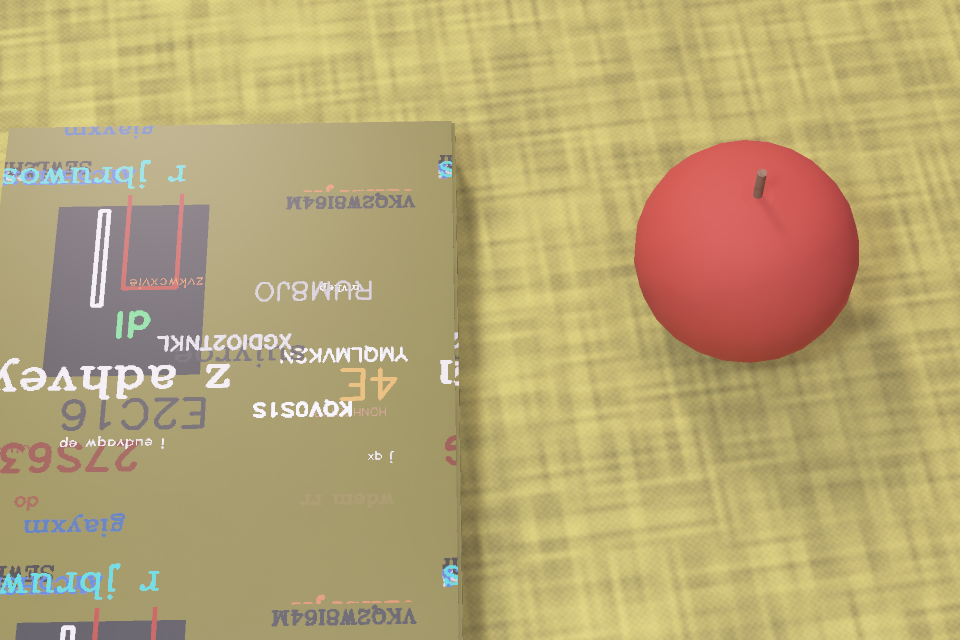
<question>Answer this for the image: the surface at [801, 228] closer to the camera than the surface at [742, 97]? Write 1 for yes and 0 for no.</question>
<answer>1</answer>
<question>Is the surface at [54, 8] at less than 830mm from the camera? Write 1 for yes and 0 for no.</question>
<answer>1</answer>
<question>Q: distance between the surface at [801, 228] and the surface at [742, 97]? In mm, please. Leave out the unit.</question>
<answer>98</answer>
<question>Given 900mm, is the surface at [312, 181] nearer the camera than that? Write 1 for yes and 0 for no.</question>
<answer>1</answer>
<question>Guess how far the surface at [252, 182] is from the lens. In mm, please. Leave out the unit.</question>
<answer>581</answer>
